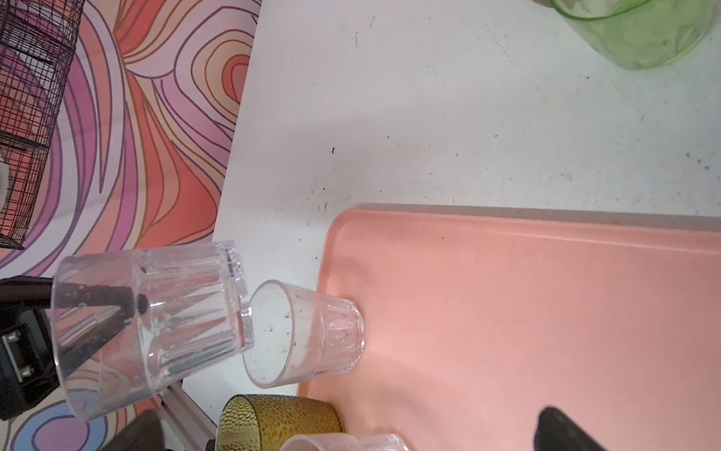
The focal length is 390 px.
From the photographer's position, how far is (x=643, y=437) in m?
0.220

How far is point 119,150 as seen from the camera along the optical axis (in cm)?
62.4

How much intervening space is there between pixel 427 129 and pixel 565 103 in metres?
0.120

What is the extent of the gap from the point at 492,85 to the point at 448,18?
97 millimetres

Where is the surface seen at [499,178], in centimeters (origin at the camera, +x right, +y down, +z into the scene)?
(10.8, -3.5, 30.9)

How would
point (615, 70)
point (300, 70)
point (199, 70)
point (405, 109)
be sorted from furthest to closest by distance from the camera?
point (199, 70)
point (300, 70)
point (405, 109)
point (615, 70)

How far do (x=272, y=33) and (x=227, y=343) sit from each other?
1.923ft

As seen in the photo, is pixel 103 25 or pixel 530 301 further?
pixel 103 25

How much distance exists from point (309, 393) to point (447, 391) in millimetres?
168

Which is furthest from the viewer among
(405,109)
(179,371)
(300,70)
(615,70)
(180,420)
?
(180,420)

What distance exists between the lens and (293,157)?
53.3 centimetres

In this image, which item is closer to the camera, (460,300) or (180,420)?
(460,300)

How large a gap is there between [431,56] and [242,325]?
0.981 feet

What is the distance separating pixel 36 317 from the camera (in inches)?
8.74

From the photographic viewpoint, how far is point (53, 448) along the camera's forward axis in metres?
0.581

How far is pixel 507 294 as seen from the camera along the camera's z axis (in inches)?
11.22

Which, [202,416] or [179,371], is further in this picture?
[202,416]

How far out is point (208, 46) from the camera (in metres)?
0.707

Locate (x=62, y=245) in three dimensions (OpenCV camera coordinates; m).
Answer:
(-0.462, 0.028, 0.582)

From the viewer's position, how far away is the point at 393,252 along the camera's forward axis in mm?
367

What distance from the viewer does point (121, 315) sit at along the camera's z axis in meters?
0.190

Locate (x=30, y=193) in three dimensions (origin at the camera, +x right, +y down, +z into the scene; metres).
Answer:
(-0.452, -0.042, 0.510)

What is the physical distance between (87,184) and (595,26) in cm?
68.3
